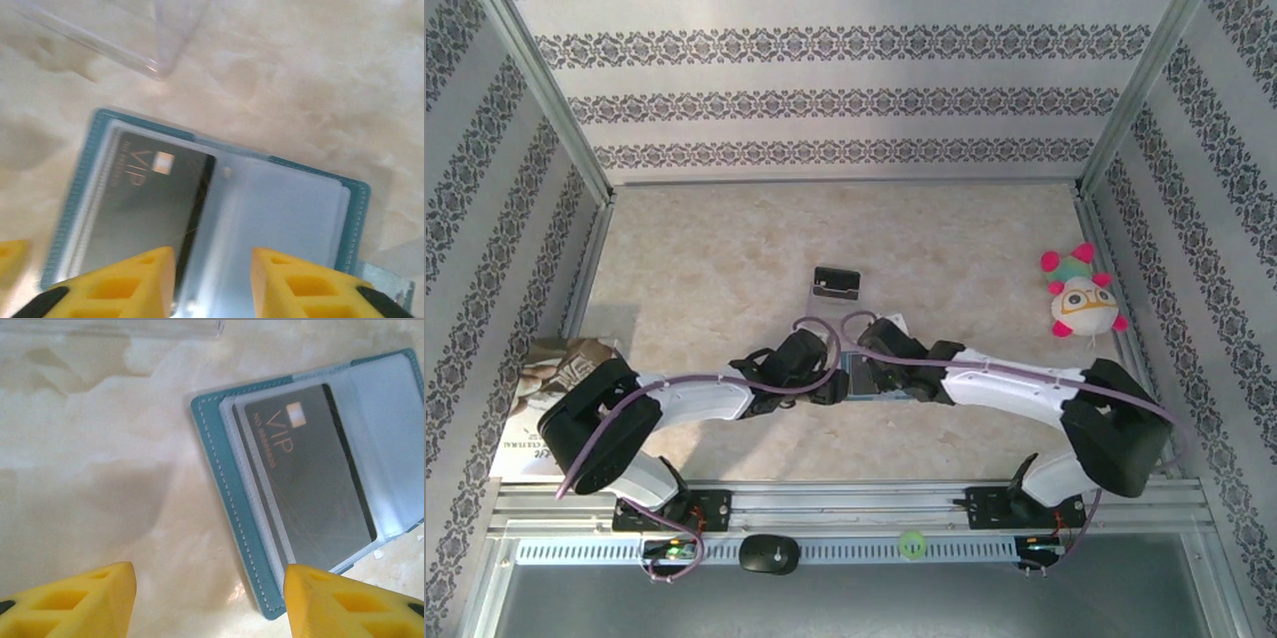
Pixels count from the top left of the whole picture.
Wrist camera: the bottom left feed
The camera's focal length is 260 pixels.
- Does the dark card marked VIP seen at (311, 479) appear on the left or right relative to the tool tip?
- right
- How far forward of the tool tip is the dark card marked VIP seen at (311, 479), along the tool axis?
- approx. 4.3 centimeters
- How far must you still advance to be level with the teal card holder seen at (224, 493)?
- approx. 3.1 centimeters
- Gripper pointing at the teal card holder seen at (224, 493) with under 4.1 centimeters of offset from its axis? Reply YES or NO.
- YES
